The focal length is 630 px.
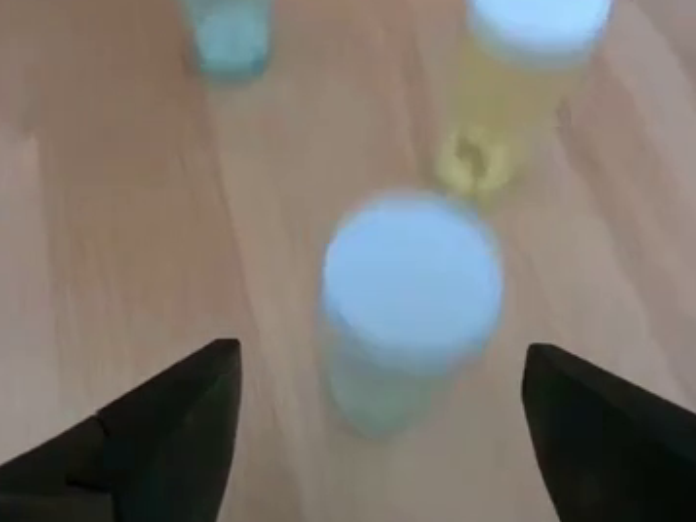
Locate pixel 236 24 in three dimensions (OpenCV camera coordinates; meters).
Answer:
(-0.029, -0.062, 0.165)

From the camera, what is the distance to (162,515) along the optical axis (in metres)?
0.072

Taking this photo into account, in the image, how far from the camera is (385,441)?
0.457ft

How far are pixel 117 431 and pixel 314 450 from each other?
0.236ft

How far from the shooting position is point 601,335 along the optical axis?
153mm

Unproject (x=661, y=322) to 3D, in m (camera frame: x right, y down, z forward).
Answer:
(0.076, 0.015, 0.156)

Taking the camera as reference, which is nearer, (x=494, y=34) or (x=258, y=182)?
(x=494, y=34)

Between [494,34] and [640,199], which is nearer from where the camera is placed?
[494,34]

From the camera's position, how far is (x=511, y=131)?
0.143m

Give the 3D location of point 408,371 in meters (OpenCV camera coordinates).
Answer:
(0.009, 0.016, 0.093)

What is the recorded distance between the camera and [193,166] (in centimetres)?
16.7

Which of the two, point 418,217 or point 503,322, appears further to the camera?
point 503,322

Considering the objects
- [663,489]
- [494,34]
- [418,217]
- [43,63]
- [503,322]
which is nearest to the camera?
[663,489]

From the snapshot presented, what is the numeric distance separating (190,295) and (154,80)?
0.224 feet

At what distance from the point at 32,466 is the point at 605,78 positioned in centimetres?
18.2

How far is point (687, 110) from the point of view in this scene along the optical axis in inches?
7.31

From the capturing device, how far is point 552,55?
0.384 ft

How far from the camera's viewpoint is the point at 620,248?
164 millimetres

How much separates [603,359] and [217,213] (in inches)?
3.98

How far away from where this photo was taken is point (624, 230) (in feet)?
0.546

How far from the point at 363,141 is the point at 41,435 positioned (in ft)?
0.354

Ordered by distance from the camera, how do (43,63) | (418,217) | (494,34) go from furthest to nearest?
(43,63) > (494,34) > (418,217)
